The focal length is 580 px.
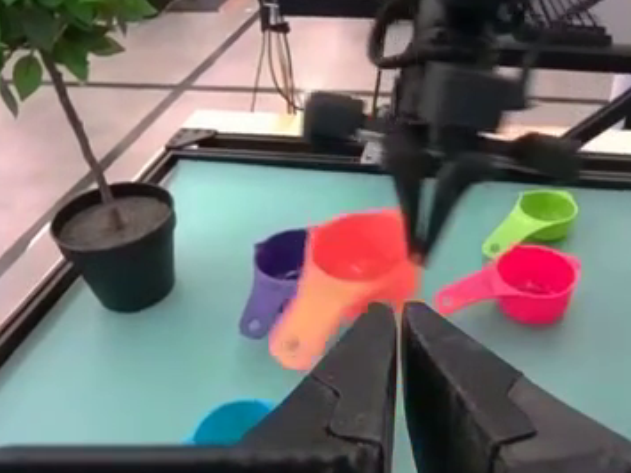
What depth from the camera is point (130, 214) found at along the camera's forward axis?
60.4 cm

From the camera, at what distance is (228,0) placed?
471.6 cm

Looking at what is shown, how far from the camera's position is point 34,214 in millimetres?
2402

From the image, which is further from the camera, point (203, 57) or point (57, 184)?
point (203, 57)

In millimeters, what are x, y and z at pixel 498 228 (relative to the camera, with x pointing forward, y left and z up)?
(631, -204, 9)

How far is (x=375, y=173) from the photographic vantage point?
2.590ft

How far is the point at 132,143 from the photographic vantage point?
2852 millimetres

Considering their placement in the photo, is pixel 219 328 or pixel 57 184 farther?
pixel 57 184

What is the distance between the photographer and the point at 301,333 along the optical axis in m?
0.36

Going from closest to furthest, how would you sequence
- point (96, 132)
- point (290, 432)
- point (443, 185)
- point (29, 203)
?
point (290, 432)
point (443, 185)
point (29, 203)
point (96, 132)

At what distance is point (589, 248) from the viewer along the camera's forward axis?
24.90 inches

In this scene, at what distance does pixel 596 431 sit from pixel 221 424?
1.398 ft

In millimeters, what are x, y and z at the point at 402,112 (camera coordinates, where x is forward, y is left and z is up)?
(372, -57, 80)

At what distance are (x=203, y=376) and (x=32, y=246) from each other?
1.96m

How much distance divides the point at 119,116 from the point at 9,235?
1.04 meters

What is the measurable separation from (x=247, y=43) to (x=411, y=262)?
3.75 m

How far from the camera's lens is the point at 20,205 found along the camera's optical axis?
247.2cm

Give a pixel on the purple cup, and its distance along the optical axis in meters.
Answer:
(278, 267), 0.603 meters
